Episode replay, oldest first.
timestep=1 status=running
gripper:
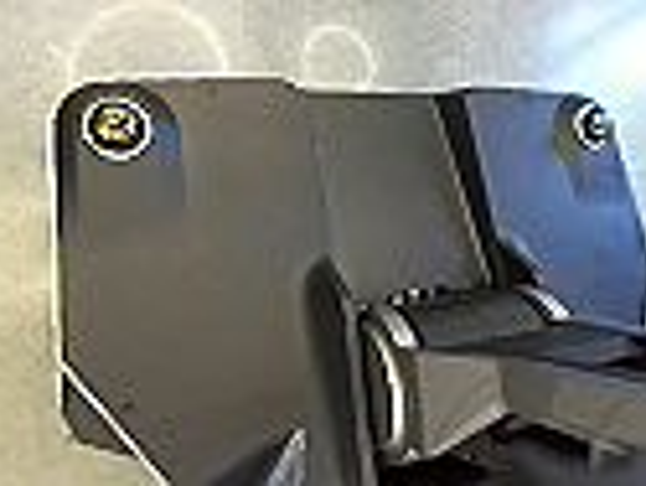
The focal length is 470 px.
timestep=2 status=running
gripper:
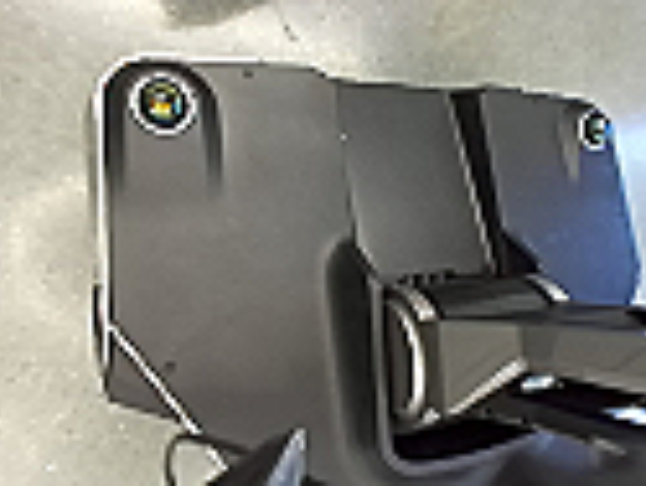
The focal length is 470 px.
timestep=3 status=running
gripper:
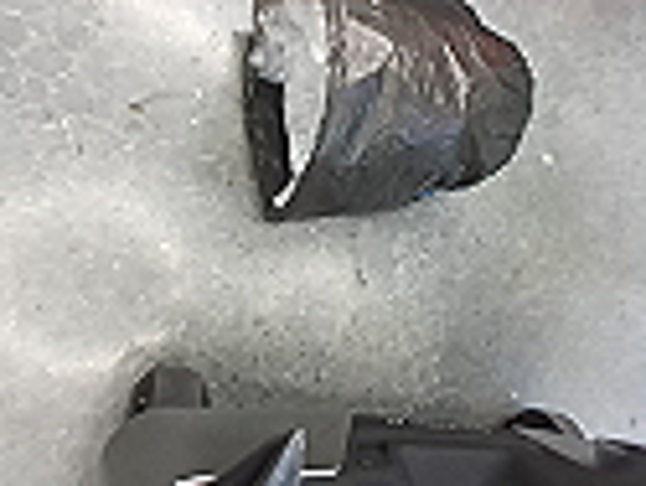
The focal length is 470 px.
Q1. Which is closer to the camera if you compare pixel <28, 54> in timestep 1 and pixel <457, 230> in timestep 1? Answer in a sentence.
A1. Pixel <457, 230> in timestep 1 is in front.

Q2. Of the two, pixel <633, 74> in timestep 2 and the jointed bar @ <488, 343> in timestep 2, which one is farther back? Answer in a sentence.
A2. Pixel <633, 74> in timestep 2 is further.

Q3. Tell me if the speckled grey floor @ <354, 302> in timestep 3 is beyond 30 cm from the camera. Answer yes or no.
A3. Yes.

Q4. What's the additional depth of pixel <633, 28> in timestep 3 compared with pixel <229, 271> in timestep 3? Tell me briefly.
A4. Roughly 31.8 cm farther from the camera.

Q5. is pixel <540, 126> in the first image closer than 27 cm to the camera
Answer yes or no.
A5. No.

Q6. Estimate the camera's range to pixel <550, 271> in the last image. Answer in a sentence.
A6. I'd estimate 84.9 cm.

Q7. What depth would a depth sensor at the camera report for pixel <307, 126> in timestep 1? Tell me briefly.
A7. 47.2 cm or so.

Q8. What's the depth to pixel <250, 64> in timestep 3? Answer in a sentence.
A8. The camera is 64.1 cm from pixel <250, 64> in timestep 3.

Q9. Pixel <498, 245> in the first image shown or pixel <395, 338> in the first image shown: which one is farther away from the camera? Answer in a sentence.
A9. The farther one is pixel <498, 245> in the first image shown.

